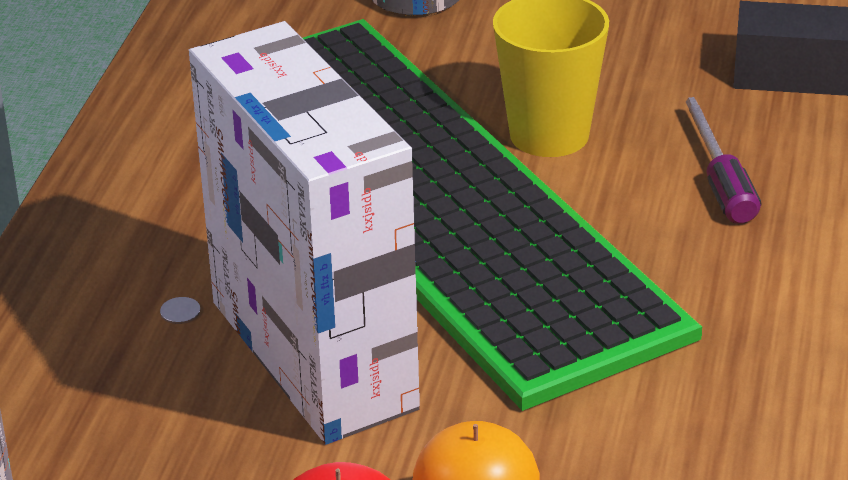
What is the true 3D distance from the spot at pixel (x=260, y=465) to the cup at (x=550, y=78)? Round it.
0.4 metres.
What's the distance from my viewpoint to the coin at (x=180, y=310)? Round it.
1.4 metres.
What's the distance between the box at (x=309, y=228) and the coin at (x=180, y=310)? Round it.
0.2 metres.
